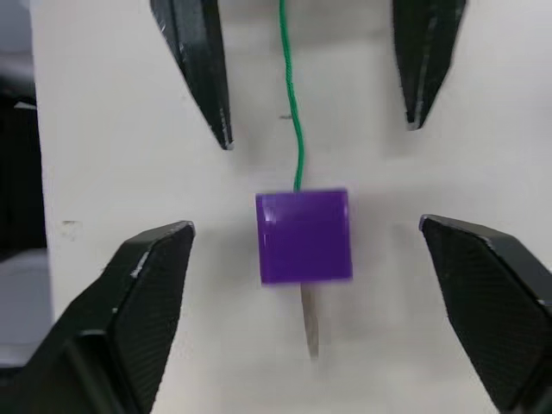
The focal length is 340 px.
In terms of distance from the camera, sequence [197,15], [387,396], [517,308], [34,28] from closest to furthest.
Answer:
[517,308]
[197,15]
[387,396]
[34,28]

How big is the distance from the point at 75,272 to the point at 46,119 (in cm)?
6.4

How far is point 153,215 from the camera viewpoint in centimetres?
12.8

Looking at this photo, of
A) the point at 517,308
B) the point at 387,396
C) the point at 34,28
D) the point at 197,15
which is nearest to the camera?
the point at 517,308

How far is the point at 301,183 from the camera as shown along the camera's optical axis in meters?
0.13

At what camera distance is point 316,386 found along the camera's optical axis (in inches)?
4.63

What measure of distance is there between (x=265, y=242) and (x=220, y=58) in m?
0.05

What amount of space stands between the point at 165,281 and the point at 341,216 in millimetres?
52

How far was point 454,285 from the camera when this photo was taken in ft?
0.28

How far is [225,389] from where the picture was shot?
113 mm

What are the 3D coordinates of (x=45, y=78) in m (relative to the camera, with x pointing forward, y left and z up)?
(0.139, 0.096, 0.053)

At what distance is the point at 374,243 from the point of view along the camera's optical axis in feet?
0.40

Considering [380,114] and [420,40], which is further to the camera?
[380,114]

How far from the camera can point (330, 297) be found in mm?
121

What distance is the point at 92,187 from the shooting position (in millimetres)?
133

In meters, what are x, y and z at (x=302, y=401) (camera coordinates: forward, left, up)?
(0.117, -0.009, -0.069)

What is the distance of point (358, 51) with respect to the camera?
13.2 centimetres

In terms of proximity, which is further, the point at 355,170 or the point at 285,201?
the point at 355,170

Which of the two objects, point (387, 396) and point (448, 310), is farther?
point (387, 396)

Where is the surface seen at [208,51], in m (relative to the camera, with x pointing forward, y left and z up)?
(0.089, 0.018, 0.041)

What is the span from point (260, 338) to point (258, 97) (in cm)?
9.0

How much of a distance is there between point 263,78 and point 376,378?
0.12 m

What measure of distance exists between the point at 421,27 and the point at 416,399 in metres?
0.12
